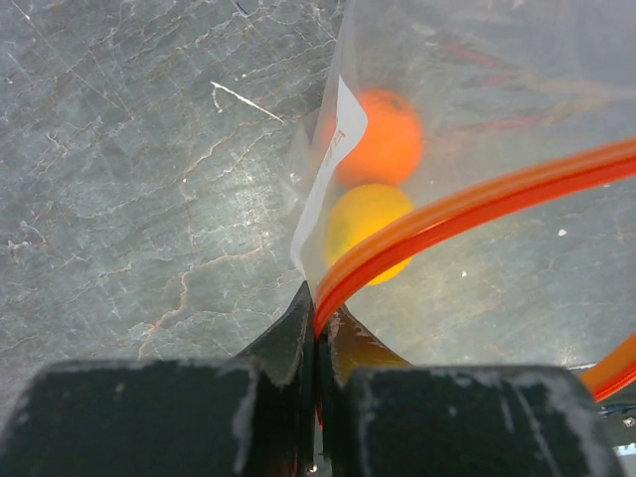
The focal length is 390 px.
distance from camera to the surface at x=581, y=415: 3.0 centimetres
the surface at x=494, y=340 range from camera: 39.2 centimetres
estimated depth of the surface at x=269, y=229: 35.5 centimetres
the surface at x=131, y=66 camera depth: 31.4 centimetres
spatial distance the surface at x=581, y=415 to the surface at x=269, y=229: 33.3 centimetres
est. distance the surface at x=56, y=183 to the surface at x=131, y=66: 12.5 centimetres
